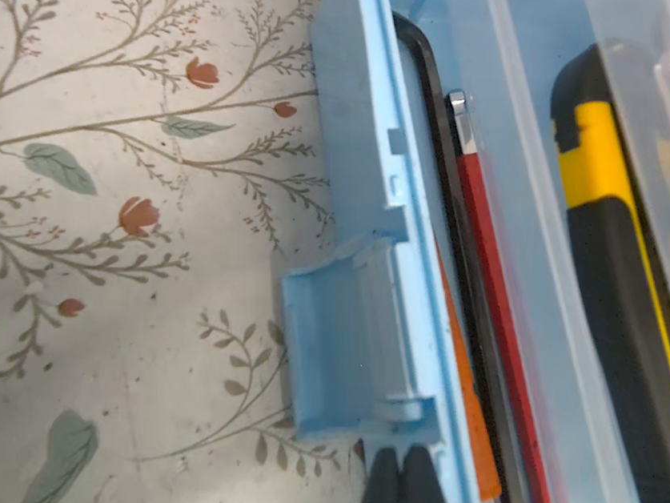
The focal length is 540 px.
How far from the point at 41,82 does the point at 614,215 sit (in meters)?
0.175

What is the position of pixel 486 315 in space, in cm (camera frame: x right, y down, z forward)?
(5.6, 2.1, 19.6)

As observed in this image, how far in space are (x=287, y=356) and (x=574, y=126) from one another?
113mm

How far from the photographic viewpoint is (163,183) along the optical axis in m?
0.186

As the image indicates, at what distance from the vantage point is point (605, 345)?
11.6cm

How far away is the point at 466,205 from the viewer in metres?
0.204

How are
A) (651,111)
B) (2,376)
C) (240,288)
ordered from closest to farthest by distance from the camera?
(651,111) → (2,376) → (240,288)

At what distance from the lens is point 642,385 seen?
0.109 metres

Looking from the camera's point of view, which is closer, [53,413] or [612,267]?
[612,267]

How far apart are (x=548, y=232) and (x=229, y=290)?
10.5cm

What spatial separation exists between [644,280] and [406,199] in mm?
55

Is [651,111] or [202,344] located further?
[202,344]

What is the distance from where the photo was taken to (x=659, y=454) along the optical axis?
108 millimetres

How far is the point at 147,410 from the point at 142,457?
0.45 inches

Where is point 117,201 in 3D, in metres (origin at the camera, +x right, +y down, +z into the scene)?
(-0.067, -0.016, 0.180)

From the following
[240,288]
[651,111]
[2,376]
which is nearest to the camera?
[651,111]

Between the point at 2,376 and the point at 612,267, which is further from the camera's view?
the point at 2,376

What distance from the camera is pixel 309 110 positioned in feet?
0.677

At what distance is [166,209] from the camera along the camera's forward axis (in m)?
0.184

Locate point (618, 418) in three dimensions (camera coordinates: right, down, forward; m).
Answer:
(0.061, 0.033, 0.115)

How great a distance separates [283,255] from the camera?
193 millimetres

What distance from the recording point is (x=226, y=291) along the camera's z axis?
0.607ft

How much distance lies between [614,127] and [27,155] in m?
0.168
